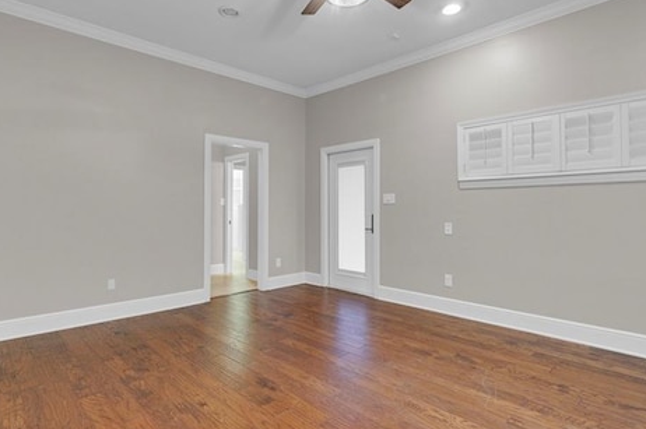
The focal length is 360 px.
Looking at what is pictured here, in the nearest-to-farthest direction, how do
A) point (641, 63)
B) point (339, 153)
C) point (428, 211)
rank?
point (641, 63)
point (428, 211)
point (339, 153)

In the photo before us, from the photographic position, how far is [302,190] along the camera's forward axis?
590 cm

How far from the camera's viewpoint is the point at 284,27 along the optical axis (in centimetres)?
374

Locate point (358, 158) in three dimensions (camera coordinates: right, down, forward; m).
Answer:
(0.51, -0.82, 5.22)

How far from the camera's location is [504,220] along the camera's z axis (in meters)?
3.79

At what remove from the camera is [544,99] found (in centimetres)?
350

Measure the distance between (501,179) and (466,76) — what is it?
4.08 ft

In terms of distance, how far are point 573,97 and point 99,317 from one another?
5182 millimetres

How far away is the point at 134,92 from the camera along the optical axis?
13.2 feet

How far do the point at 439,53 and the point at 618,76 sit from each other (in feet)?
5.76

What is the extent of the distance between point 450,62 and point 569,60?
3.89 feet

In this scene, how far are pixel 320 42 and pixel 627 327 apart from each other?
404 centimetres

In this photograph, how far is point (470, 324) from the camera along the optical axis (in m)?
3.85

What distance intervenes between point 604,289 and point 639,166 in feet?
3.54

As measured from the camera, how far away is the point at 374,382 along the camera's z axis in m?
2.61

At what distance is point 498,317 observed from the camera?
382cm

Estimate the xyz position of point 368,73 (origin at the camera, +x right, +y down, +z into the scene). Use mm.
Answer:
(627, -1973, 4941)

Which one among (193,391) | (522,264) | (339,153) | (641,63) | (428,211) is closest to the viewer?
(193,391)

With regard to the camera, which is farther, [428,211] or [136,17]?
[428,211]

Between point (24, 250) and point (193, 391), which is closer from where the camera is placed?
point (193, 391)

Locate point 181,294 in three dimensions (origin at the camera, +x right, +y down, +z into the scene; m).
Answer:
(-1.75, 0.97, 4.42)

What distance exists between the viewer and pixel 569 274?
3386 millimetres

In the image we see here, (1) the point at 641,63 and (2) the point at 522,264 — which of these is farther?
(2) the point at 522,264
